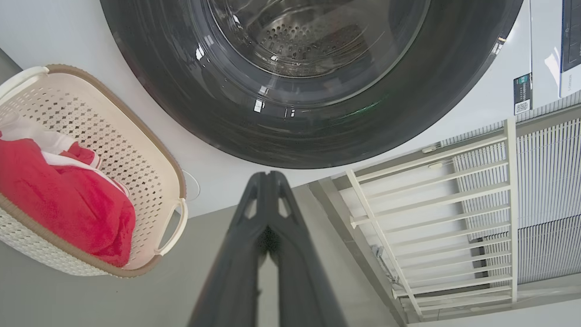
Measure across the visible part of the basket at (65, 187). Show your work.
True span ~ 25.7 cm
Edges: (16, 249), (128, 109)
Span in pixels = sqrt((128 - 16)**2 + (249 - 109)**2) = 179 px
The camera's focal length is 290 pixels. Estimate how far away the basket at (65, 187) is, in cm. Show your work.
Depth = focal length * true span / span in pixels = 290 * 25.7 / 179 = 41.6 cm
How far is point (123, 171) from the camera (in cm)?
55.5
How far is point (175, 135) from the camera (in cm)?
52.9
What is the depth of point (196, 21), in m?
0.418
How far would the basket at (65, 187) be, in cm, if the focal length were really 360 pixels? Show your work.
Depth = focal length * true span / span in pixels = 360 * 25.7 / 179 = 51.7 cm
